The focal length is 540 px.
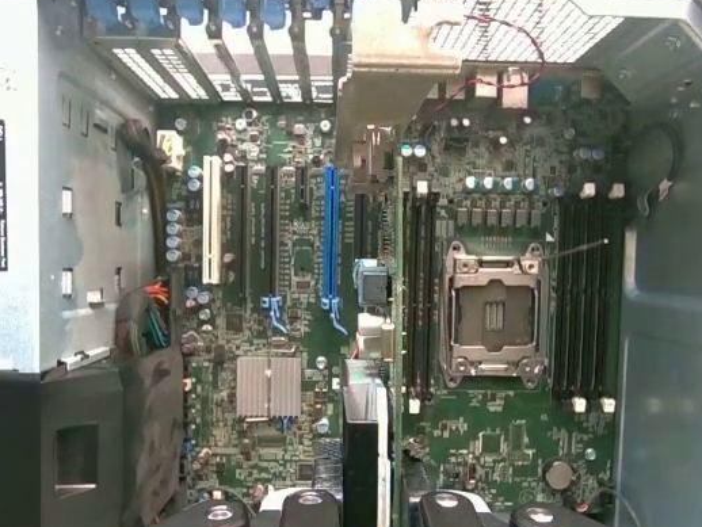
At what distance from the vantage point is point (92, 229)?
0.28m

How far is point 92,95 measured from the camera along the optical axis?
280mm

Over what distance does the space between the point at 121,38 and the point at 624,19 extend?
0.835ft

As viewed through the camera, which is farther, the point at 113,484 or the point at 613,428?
the point at 613,428

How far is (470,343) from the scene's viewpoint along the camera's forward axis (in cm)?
37.5

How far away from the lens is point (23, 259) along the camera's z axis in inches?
8.94

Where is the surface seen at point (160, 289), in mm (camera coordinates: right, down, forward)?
(-123, 17, 341)

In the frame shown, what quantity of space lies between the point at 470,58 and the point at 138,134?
0.21 m

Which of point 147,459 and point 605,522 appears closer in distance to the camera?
point 147,459

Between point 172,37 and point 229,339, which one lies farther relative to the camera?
point 229,339

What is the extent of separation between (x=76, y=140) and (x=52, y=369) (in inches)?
4.41

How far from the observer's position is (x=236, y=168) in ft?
1.21

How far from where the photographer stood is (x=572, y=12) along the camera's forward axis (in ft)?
0.90

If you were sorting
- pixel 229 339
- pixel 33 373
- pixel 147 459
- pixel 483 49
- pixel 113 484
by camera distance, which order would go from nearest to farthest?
1. pixel 33 373
2. pixel 113 484
3. pixel 147 459
4. pixel 483 49
5. pixel 229 339

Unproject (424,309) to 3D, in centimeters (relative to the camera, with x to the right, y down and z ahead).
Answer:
(5.1, 3.3, 37.4)

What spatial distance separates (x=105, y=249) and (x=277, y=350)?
13.4 centimetres

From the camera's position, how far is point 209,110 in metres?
0.37

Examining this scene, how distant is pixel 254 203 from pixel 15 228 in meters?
0.17

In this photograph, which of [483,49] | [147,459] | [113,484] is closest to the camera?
[113,484]

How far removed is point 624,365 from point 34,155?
37.8cm

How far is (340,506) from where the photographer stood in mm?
106

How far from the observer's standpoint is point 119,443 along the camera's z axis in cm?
25.6

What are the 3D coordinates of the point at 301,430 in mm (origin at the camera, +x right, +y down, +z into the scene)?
(-35, 119, 374)
